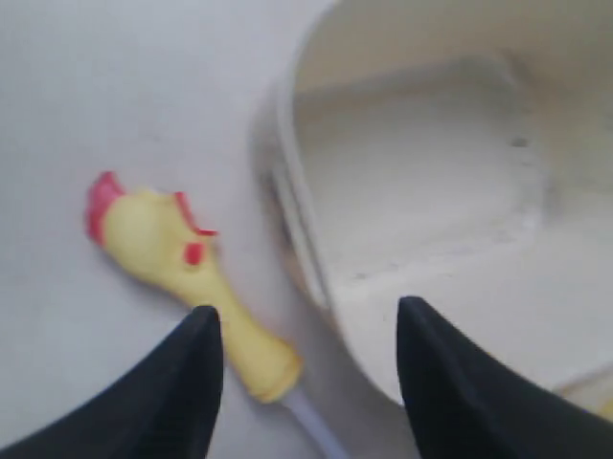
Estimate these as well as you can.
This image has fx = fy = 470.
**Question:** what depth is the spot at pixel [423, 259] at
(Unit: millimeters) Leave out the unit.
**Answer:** 365

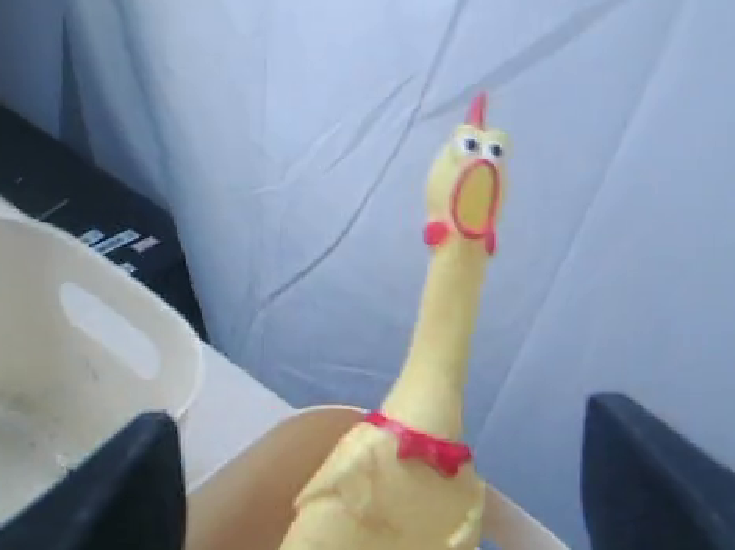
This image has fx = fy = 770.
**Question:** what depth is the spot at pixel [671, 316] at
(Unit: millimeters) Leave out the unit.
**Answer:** 488

